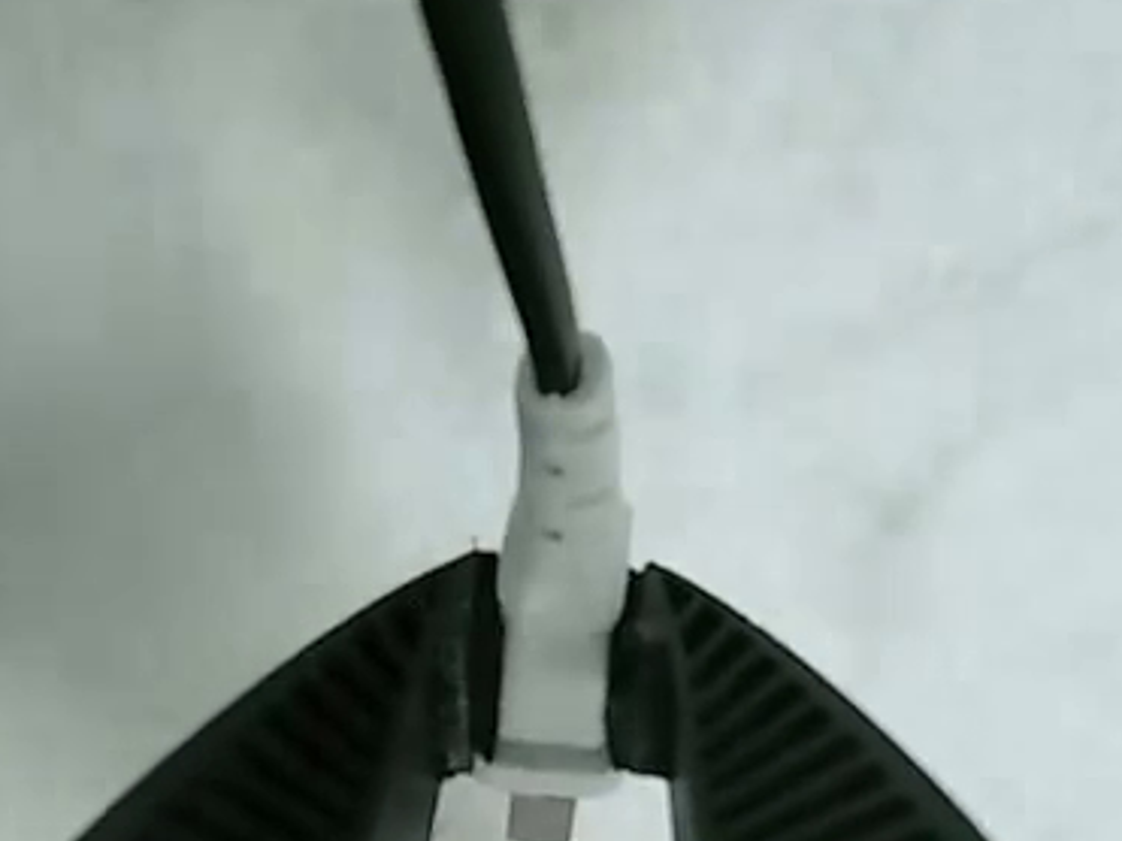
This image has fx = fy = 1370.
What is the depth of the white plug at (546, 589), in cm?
12.2
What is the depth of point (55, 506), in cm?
18.2
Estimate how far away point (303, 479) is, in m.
0.180
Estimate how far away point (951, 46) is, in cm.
15.9
